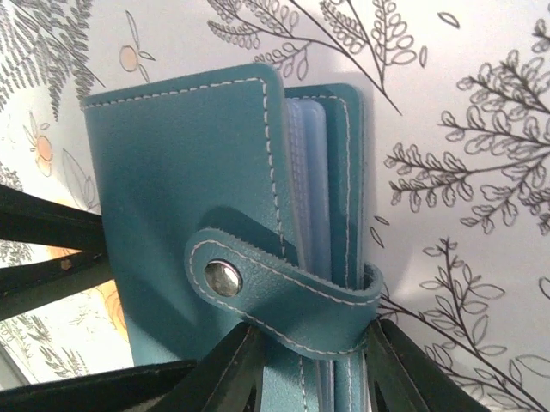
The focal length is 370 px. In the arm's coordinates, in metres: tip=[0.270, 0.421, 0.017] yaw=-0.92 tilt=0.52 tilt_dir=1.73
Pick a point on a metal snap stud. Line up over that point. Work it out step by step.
Metal snap stud: at (223, 278)
Going straight down, the gripper lands at: (320, 340)
Error right in the image ≈ -0.016 m
Error up in the image ≈ 0.021 m
Image right, in the arm's axes = (cos(yaw), sin(yaw)) = (cos(-0.92), sin(-0.92)) = (0.606, -0.796)
Image up, in the arm's axes = (-sin(yaw), cos(yaw)) = (0.796, 0.606)
Move = error right · image right + error up · image up = -0.016 · (0.606, -0.796) + 0.021 · (0.796, 0.606) = (0.007, 0.025) m
Goal = tip + move = (0.270, 0.421) + (0.007, 0.025) = (0.277, 0.446) m
Distance to move = √(0.007² + 0.025²) = 0.026 m
Lined up to begin with (within 0.02 m)? 0.026 ≥ 0.02, so no
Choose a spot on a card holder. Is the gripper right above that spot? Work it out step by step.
Card holder: at (213, 166)
Going straight down, the gripper lands at: (320, 340)
Error right in the image ≈ -0.019 m
Error up in the image ≈ 0.046 m
Image right, in the arm's axes = (cos(yaw), sin(yaw)) = (cos(-0.92), sin(-0.92)) = (0.606, -0.796)
Image up, in the arm's axes = (-sin(yaw), cos(yaw)) = (0.796, 0.606)
Move = error right · image right + error up · image up = -0.019 · (0.606, -0.796) + 0.046 · (0.796, 0.606) = (0.025, 0.043) m
Goal = tip + move = (0.270, 0.421) + (0.025, 0.043) = (0.295, 0.464) m
Distance to move = √(0.025² + 0.043²) = 0.050 m
Lined up (within 0.02 m)? 0.050 ≥ 0.02, so no
